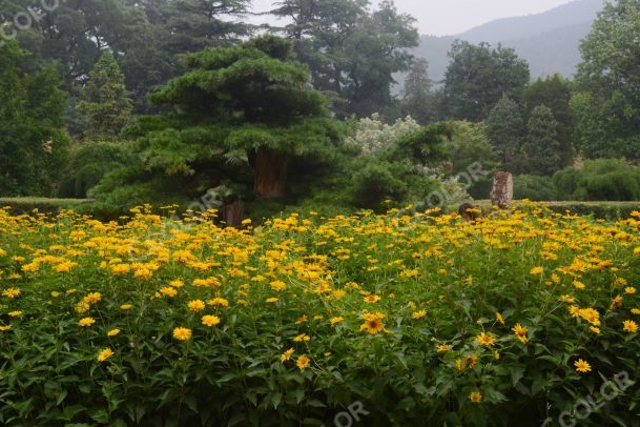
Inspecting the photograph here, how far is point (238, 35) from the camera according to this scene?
30.4m

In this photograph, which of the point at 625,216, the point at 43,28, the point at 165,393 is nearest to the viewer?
the point at 165,393

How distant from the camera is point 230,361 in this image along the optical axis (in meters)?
2.80

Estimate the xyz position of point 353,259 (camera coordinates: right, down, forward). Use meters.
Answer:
(0.25, 0.33, 4.39)

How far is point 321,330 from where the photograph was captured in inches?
117

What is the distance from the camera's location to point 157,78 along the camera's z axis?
1245 inches

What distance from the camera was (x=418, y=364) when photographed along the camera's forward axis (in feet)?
8.59

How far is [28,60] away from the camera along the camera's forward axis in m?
29.8

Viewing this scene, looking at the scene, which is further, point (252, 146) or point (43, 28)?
point (43, 28)

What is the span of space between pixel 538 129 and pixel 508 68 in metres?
9.67

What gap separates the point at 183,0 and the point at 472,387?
100 feet

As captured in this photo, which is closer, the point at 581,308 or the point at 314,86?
the point at 581,308

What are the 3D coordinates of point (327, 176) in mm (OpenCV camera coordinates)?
(128, -638, 10284)

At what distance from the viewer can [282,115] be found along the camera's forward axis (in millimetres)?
10892

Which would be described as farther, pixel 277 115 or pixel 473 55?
pixel 473 55

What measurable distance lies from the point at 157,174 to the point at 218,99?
1.79 m

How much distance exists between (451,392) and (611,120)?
26848 mm

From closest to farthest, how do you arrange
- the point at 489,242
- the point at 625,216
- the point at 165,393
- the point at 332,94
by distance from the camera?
the point at 165,393 < the point at 489,242 < the point at 625,216 < the point at 332,94

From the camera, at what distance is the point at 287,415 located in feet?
8.72

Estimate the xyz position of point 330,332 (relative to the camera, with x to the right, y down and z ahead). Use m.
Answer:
(0.05, 0.58, 2.95)

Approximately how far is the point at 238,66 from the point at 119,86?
1844 centimetres

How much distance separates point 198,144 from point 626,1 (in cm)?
2505

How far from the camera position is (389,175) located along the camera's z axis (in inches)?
364
